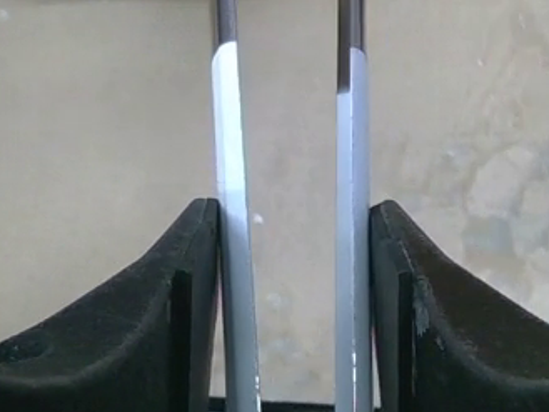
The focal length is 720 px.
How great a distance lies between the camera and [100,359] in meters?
0.071

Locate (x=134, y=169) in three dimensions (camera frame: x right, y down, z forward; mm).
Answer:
(-81, -22, 423)

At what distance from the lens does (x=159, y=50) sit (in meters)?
0.418

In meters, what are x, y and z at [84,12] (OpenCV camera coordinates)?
(-0.115, -0.118, 0.433)

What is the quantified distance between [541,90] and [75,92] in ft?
0.874

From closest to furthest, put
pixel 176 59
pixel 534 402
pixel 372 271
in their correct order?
pixel 534 402, pixel 372 271, pixel 176 59

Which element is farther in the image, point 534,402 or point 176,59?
point 176,59

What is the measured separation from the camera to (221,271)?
0.138 metres

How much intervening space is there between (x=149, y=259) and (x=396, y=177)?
27.9 cm

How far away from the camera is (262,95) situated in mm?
399

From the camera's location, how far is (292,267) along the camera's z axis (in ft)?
1.292

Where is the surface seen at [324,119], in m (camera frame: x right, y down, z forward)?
(0.027, -0.047, 0.388)

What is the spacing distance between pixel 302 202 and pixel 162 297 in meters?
0.299

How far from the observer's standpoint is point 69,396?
0.053 metres

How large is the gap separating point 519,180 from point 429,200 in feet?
0.152

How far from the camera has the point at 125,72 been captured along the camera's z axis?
42.4cm

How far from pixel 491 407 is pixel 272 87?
353 mm

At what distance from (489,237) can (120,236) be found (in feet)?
0.679

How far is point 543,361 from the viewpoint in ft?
0.231

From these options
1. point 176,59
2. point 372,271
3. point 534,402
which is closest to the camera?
point 534,402

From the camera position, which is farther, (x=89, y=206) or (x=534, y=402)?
(x=89, y=206)

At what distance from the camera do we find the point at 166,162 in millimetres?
417

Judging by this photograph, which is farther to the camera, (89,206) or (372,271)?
(89,206)
